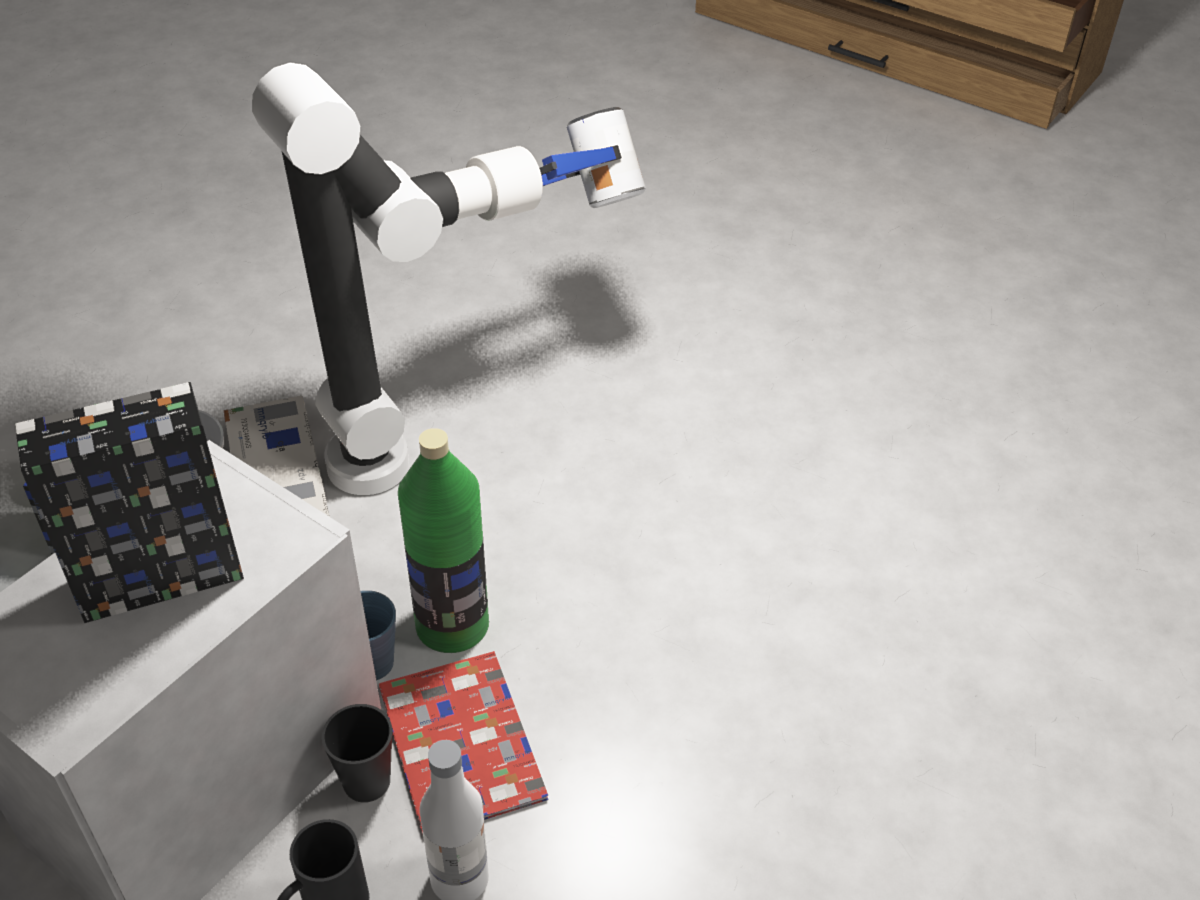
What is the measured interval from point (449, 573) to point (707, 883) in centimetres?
42.6

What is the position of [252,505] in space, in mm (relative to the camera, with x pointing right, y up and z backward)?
(-338, -54, -1322)

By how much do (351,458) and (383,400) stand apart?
0.336 ft

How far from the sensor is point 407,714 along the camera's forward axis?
152.2cm

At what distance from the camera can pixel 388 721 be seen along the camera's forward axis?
1416 mm

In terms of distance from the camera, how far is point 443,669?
1.566 metres

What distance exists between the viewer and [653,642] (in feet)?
5.277

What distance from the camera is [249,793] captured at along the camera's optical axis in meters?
1.359

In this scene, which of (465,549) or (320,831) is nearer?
(320,831)

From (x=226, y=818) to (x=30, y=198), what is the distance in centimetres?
130.5

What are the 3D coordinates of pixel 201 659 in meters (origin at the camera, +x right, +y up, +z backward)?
(-0.350, -0.184, -1.194)

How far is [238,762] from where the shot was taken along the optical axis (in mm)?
1317

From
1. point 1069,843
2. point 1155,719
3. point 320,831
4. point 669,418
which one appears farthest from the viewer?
point 669,418

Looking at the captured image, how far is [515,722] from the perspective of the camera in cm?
151.6

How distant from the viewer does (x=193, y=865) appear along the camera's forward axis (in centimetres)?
133.4

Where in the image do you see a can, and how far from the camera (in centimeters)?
[611,173], 167.2 centimeters

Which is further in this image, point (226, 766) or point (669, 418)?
point (669, 418)

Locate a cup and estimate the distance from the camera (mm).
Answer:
(358, 743), 1464 mm

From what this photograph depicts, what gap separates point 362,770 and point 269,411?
0.623 m
